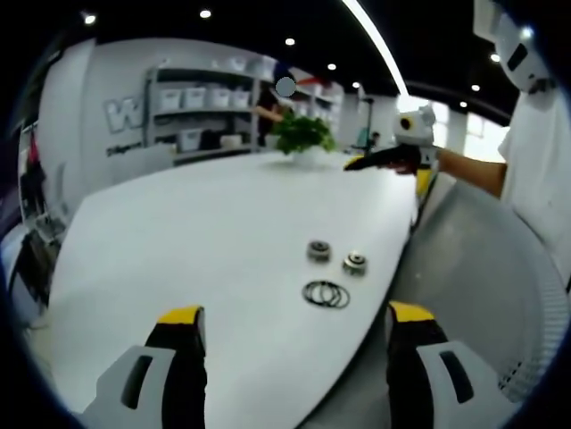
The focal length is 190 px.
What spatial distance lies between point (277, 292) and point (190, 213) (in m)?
0.331

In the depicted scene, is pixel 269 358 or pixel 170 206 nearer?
pixel 269 358

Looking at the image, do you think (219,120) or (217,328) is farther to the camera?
(219,120)

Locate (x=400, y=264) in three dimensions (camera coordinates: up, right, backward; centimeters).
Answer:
(-9.5, 22.8, -34.4)

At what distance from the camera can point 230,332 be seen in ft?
0.596

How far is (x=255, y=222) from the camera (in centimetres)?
42.1

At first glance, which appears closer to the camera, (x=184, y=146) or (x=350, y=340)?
(x=350, y=340)

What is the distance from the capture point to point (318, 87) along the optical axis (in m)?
2.993

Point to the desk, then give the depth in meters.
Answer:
(197, 232), 0.363 meters

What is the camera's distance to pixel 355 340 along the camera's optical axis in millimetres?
179

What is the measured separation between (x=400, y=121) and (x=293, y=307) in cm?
34.4

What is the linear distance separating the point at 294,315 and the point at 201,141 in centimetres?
251.5

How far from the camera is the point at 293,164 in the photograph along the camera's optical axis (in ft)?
3.524

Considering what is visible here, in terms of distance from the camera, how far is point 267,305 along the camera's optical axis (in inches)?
8.79

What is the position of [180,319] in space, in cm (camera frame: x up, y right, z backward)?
(-5.3, -5.9, -7.9)

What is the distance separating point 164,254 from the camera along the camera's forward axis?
28.8 centimetres

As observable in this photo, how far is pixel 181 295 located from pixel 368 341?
0.254 m

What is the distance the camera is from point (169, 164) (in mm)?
1067

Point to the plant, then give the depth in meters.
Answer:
(303, 134), 0.871 meters

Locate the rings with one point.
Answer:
(326, 293)
